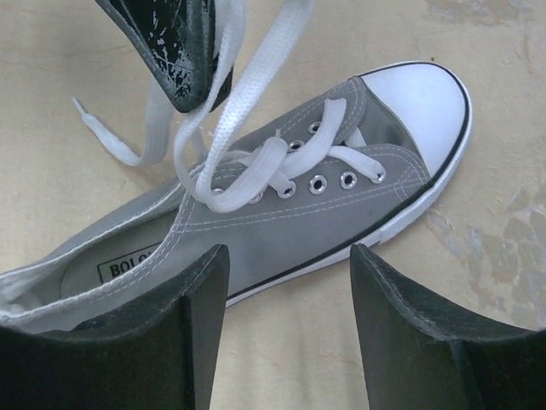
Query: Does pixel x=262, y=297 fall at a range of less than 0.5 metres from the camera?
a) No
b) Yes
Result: b) Yes
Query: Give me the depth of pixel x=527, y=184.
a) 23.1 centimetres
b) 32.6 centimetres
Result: a) 23.1 centimetres
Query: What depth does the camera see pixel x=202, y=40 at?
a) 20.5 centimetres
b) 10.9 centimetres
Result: b) 10.9 centimetres
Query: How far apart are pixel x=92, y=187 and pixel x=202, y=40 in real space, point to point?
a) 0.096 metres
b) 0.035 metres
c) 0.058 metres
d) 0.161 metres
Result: d) 0.161 metres
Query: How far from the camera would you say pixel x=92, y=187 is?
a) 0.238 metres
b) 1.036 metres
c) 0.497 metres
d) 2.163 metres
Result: a) 0.238 metres
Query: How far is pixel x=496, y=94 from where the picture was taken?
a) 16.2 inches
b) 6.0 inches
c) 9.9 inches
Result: c) 9.9 inches
